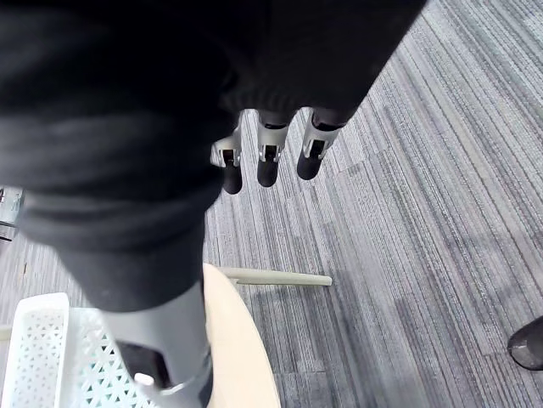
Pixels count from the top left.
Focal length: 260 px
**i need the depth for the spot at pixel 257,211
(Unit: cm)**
86.1 centimetres

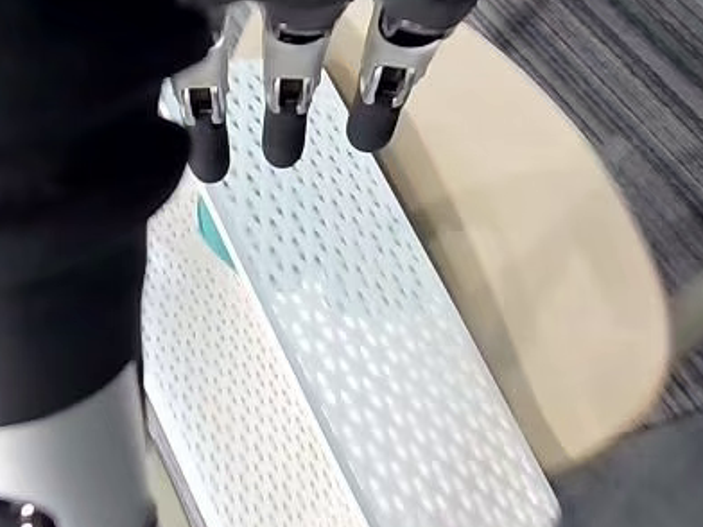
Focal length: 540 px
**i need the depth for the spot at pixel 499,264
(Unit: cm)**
32.0 centimetres

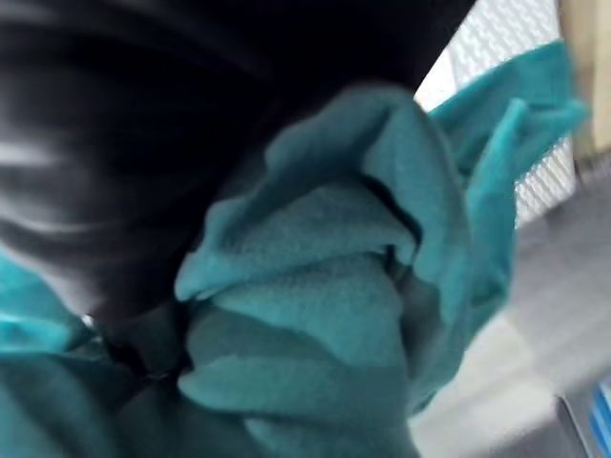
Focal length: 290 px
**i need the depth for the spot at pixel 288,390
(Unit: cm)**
6.0 centimetres

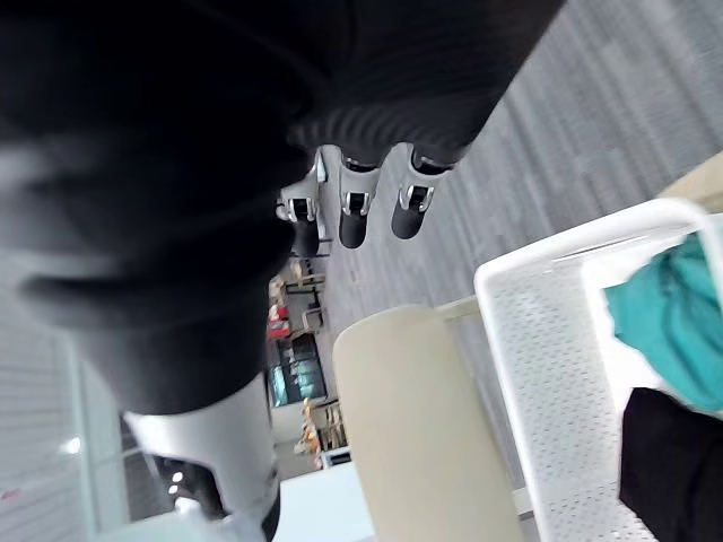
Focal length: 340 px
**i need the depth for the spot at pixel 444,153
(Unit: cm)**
8.8 centimetres

